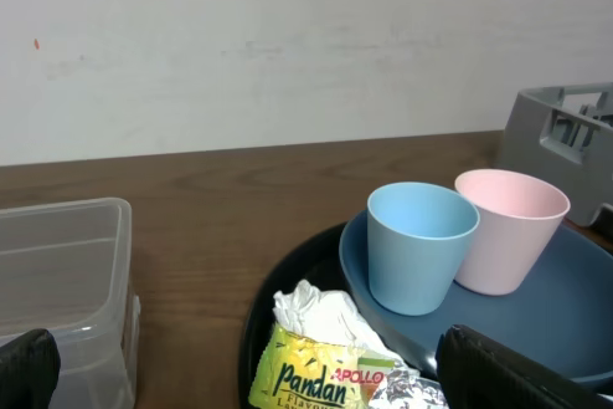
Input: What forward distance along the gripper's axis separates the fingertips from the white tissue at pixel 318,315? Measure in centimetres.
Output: 14.2 centimetres
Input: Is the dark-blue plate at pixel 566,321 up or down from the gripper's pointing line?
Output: down
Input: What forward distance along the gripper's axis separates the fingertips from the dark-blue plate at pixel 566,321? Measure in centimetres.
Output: 15.9 centimetres
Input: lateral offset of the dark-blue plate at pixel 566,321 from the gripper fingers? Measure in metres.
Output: right 0.236 metres
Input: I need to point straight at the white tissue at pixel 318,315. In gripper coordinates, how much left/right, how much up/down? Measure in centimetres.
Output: right 4.7 centimetres / down 11.4 centimetres
